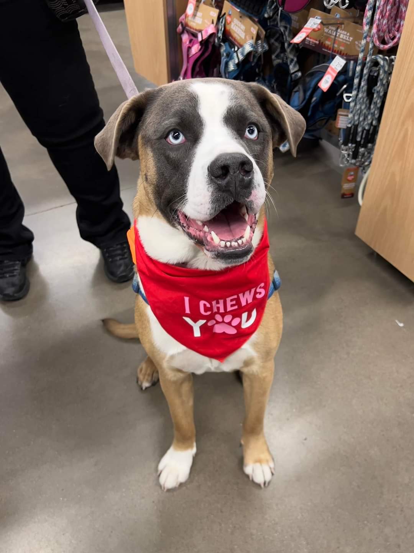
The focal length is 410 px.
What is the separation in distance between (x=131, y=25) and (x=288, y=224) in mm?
2327

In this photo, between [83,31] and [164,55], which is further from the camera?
[83,31]

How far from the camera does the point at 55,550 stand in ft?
4.05

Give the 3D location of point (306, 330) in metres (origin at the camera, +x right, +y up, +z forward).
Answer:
(0.44, -0.24, 1.82)

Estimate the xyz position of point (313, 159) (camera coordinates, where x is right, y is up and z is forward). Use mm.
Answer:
(749, 825, 2914)

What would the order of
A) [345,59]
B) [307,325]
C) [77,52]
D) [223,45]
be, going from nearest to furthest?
[77,52]
[307,325]
[345,59]
[223,45]

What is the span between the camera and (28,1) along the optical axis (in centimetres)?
137

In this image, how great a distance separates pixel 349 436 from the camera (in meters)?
1.46

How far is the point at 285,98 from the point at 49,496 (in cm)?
241

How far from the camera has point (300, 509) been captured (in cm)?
129

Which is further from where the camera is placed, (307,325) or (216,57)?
(216,57)

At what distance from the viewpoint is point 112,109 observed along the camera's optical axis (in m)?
3.48

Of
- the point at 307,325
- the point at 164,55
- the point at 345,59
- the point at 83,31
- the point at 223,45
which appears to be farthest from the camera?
the point at 83,31

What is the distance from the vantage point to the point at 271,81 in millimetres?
2658

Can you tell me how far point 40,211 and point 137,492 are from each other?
182 centimetres

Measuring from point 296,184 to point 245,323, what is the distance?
179cm

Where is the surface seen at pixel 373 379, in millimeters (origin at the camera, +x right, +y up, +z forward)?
(655, -403, 1627)

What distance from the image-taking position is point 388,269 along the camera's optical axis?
2084mm

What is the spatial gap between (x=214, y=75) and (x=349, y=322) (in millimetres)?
1963

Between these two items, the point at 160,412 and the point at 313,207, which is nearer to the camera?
the point at 160,412

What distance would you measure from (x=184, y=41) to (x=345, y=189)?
150 cm

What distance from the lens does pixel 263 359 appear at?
1.18 meters

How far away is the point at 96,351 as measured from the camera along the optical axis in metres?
1.78
